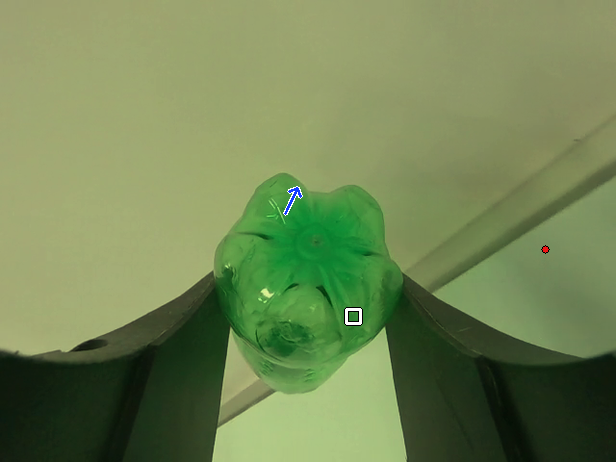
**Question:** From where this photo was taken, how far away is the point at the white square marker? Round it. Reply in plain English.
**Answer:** The picture puts the point at the white square marker at a depth of 11 cm.

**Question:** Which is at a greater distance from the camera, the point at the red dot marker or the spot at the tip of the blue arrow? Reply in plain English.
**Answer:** Given the point at the red dot marker and the spot at the tip of the blue arrow, the farther one from the lens is the point at the red dot marker.

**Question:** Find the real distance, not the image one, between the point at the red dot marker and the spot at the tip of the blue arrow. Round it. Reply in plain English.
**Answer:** Going straight from the point at the red dot marker to the spot at the tip of the blue arrow covers 15 cm.

